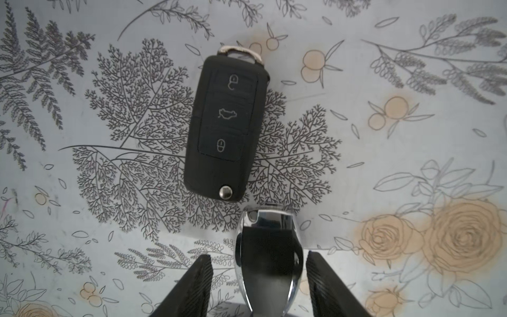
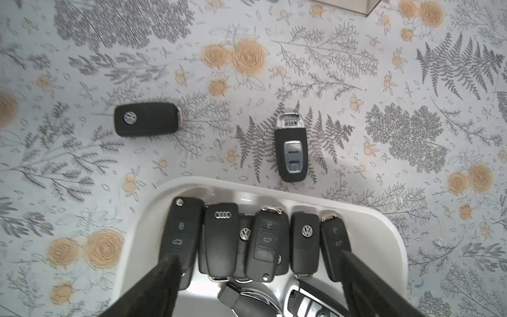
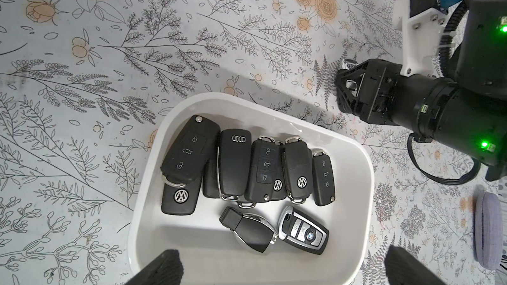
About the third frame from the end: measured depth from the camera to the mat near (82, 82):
10 centimetres
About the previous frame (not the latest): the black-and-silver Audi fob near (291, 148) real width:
4 centimetres
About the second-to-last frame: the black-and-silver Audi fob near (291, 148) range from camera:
21 centimetres
